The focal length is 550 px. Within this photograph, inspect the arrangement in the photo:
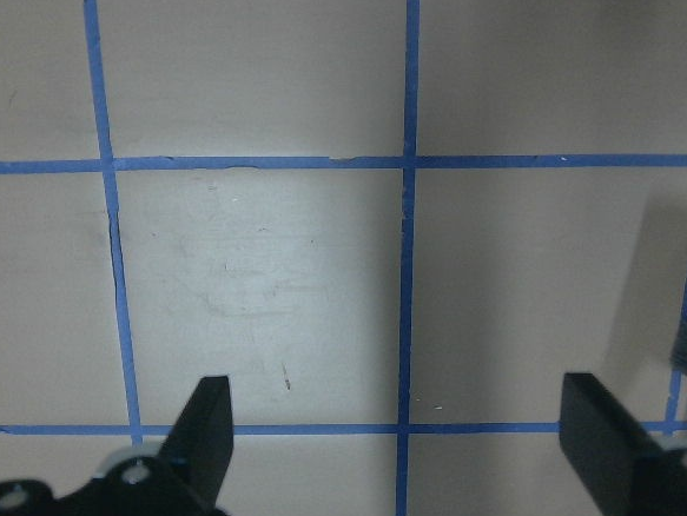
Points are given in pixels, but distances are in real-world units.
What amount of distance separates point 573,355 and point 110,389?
0.404 m

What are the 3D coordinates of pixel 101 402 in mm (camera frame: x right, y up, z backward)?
(-212, -127, -492)

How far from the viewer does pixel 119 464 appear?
0.101 meters

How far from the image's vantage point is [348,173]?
0.437 metres

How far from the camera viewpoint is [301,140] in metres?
0.431

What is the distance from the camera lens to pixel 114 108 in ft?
1.401

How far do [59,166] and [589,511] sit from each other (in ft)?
1.822

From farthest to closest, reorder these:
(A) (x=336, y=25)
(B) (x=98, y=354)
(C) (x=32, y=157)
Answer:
1. (B) (x=98, y=354)
2. (C) (x=32, y=157)
3. (A) (x=336, y=25)

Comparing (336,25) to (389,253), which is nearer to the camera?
(336,25)

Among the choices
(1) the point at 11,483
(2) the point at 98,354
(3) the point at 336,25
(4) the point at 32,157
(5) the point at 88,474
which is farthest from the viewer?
(5) the point at 88,474

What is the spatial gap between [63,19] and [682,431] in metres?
0.619

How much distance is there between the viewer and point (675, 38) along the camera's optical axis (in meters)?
0.406

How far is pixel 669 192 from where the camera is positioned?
1.431 feet

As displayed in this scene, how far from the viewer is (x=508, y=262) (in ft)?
1.487

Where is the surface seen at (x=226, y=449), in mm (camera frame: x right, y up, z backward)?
(-29, -48, -140)

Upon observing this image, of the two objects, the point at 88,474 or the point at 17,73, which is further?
the point at 88,474

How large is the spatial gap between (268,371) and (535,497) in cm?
27.5

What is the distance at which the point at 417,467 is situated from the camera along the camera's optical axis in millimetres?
504

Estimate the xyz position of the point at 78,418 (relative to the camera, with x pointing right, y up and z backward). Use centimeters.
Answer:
(-23.5, -14.3, -49.6)

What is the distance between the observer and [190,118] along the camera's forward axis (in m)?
0.428

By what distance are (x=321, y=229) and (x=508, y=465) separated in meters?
0.277

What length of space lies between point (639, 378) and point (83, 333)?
48.2 centimetres

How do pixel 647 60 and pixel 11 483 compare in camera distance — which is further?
pixel 647 60
